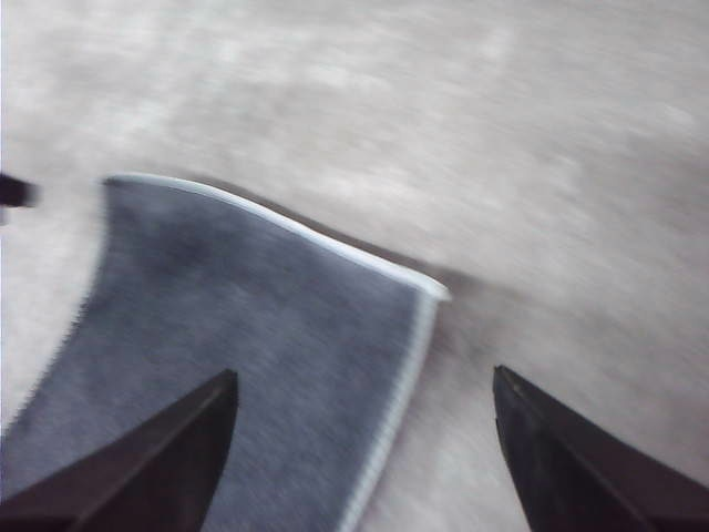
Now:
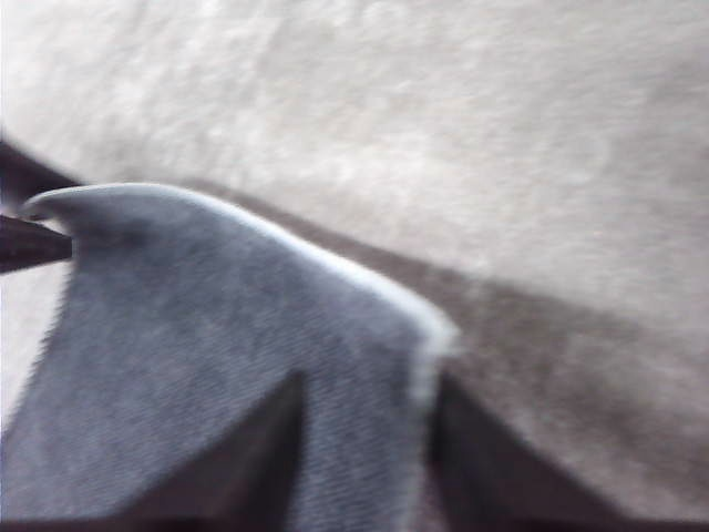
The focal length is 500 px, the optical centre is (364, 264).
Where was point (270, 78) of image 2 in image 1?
[286, 117]
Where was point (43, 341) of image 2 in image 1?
[80, 307]
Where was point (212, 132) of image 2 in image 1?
[235, 152]
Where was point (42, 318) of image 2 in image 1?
[77, 289]
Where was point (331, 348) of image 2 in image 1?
[337, 304]
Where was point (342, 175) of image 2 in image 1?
[343, 192]
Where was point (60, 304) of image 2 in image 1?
[95, 276]
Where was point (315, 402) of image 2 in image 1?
[325, 338]
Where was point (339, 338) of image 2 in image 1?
[347, 301]
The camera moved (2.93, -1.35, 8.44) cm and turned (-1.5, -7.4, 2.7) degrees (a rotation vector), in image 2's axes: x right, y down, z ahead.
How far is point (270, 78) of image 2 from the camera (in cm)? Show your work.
In image 1: (286, 117)
Lens distortion: small
With the camera's turn undone = (286, 117) rotated by (1.5, 7.4, -2.7) degrees = (344, 107)
Shift in x = 344 - 270 = 74 px
Pixels from centre = 344 - 364 = -20 px
Depth = (focal length * move right - pixels from centre * move ahead) / shift = (500 * 2.93 - (-20) * 8.44) / 74 = (1465 - (-168.8)) / 74 = 1633.8 / 74 = 22.1 cm
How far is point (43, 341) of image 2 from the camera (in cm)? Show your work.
In image 1: (80, 307)
Lens distortion: small
With the camera's turn undone = (80, 307) rotated by (1.5, 7.4, -2.7) degrees = (162, 303)
Shift in x = 162 - 43 = 119 px
Pixels from centre = 162 - 364 = -202 px
Depth = (focal length * move right - pixels from centre * move ahead) / shift = (500 * 2.93 - (-202) * 8.44) / 119 = (1465 - (-1704.88)) / 119 = 3169.88 / 119 = 26.6 cm
